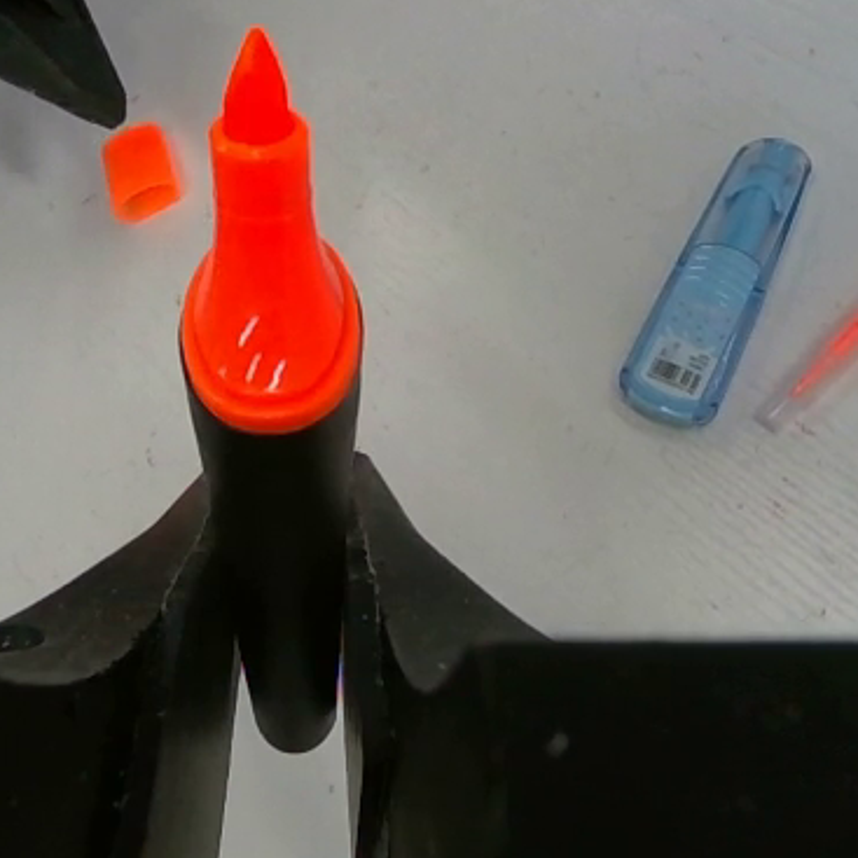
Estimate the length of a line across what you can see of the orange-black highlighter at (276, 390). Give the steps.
Real size ≈ 1.5 cm
Opposite edges: (190, 390), (356, 390)
Size in pixels = 356 - 190 = 166 px
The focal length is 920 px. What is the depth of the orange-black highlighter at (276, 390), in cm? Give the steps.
Distance = focal length · real size / size in pixels = 920 · 1.5 / 166 = 8.3 cm
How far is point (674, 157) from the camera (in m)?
0.27
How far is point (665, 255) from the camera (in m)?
0.27
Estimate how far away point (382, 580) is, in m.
0.09
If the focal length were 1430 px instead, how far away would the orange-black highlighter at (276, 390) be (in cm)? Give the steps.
Distance = focal length · real size / size in pixels = 1430 · 1.5 / 166 = 12.9 cm
